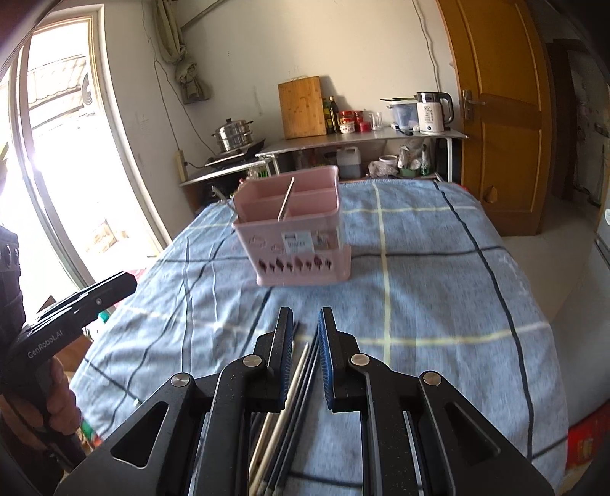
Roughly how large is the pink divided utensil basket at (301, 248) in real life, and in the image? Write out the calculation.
Actual size ≈ 17.3 cm
Opposite edges: (281, 174), (299, 285)
Apparent size = √((299 - 281)² + (285 - 174)²) = 112 px
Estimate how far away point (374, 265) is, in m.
0.340
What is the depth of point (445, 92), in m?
1.090
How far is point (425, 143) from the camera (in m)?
1.284
